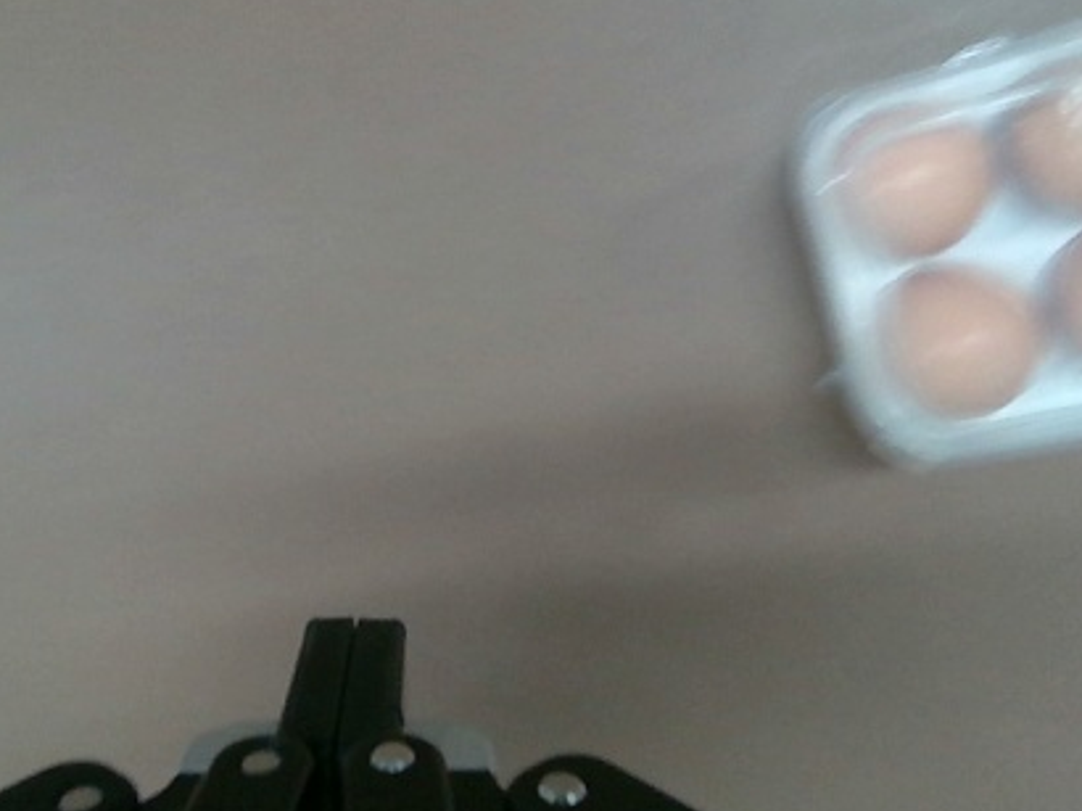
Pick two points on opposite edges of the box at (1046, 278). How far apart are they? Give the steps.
True size ≈ 11.5 cm
Edge pixels: (1007, 38), (1074, 442)
Size in the image = √((1074 − 1007)² + (442 − 38)²) = 410 px
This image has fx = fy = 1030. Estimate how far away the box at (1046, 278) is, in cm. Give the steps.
Distance = focal length × true size ÷ size in the image = 1030 × 11.5 ÷ 410 = 28.9 cm
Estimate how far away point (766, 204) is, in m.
0.316
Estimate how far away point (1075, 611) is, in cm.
29.6
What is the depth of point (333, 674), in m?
0.140
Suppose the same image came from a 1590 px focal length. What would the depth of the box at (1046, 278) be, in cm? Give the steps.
Distance = focal length × true size ÷ size in the image = 1590 × 11.5 ÷ 410 = 44.6 cm
